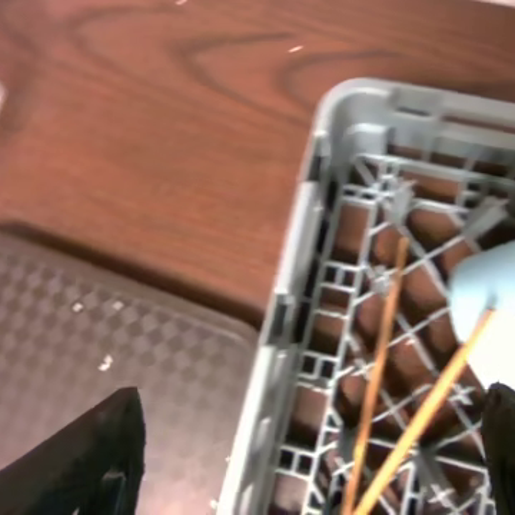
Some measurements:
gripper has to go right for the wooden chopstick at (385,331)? Yes
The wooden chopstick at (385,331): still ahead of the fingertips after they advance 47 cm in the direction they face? No
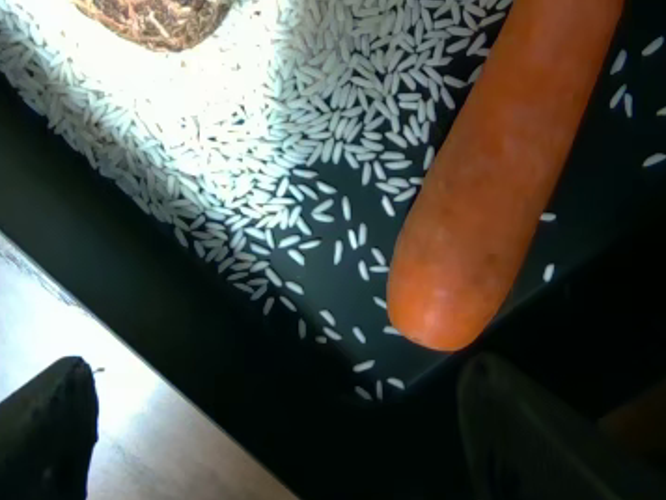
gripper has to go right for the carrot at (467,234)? Yes
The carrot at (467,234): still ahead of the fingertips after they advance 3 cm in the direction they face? Yes
